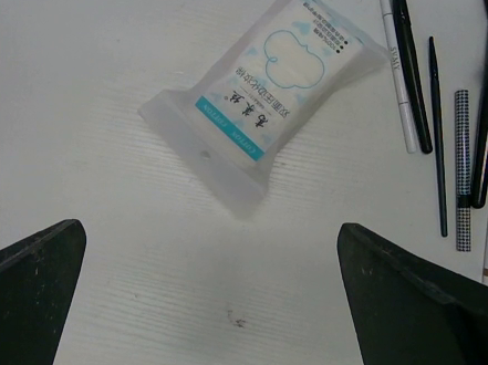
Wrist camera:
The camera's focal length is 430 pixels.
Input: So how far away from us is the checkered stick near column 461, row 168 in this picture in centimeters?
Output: 34.0 cm
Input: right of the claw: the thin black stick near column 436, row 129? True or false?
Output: true
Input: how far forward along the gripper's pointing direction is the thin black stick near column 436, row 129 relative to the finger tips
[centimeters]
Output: 16.9 cm
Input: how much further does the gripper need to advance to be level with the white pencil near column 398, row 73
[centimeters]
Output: 20.5 cm
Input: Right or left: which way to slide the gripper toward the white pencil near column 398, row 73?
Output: right
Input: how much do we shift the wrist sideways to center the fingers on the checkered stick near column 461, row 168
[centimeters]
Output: 19.1 cm right
